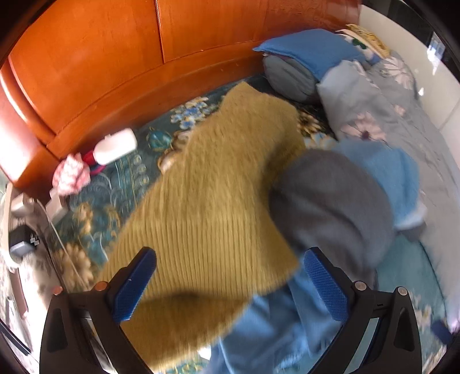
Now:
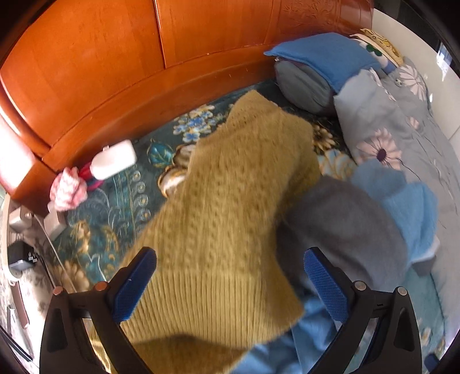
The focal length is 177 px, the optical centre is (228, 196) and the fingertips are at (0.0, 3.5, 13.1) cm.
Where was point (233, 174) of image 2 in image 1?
[227, 137]
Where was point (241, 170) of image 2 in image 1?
[234, 134]
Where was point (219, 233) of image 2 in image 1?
[217, 184]
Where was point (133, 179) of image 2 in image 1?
[134, 163]
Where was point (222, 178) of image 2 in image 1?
[219, 140]
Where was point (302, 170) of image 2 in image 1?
[288, 146]
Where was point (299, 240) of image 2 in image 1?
[288, 199]
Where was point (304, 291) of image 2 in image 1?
[298, 247]
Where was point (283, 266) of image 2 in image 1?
[276, 222]
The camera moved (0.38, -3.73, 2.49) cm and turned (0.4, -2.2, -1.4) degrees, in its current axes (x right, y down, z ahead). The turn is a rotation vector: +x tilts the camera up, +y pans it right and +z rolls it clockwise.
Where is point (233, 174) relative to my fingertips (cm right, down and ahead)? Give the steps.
In image 1: (227, 137)
Lens distortion: small
Corrected for the turn = (227, 137) rotated by (-0.4, 2.2, 1.4) degrees = (235, 138)
Shift in y = 138 - 174 = -36 px
Pixels from centre = 138 - 196 = -58 px
Depth = (focal length · move down - pixels from centre · move ahead) / shift = (177 · (-3.73) - (-58) · 2.49) / (-36) = (-660.21 - (-144.42)) / (-36) = -515.79 / (-36) = 14.3 cm
Right of the camera = (x - centre x) · depth / focal length = (233 - 228) · 14.3 / 177 = 0.4 cm
Down from the camera = (y - centre y) · depth / focal length = (174 - 196) · 14.3 / 177 = -1.8 cm
From the fingertips = (right, down, depth) - fingertips = (0.4, -1.8, 14.3) - (0.0, 3.5, 13.1) = (0.4, -5.3, 1.2) cm
Is that point where the fingertips would close? no
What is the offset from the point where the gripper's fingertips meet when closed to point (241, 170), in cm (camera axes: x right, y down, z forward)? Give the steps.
In image 1: (234, 134)
Lens distortion: too large to triangulate
Depth by eye ≈ 13.6 cm
Right of the camera = (x - centre x) · depth / focal length = (241 - 228) · 13.6 / 177 = 1.0 cm
Down from the camera = (y - centre y) · depth / focal length = (170 - 196) · 13.6 / 177 = -2.0 cm
From the fingertips = (right, down, depth) - fingertips = (1.0, -2.0, 13.6) - (0.0, 3.5, 13.1) = (1.0, -5.5, 0.5) cm
Is that point where the fingertips would close? no
